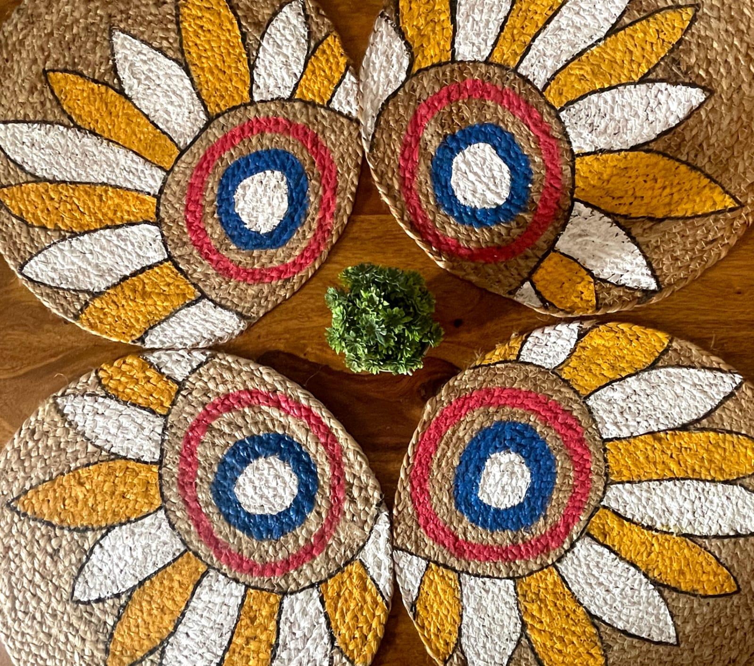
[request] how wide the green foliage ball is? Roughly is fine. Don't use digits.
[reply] one hundred millimetres
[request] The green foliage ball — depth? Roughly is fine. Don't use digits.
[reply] six hundred seventy-four millimetres
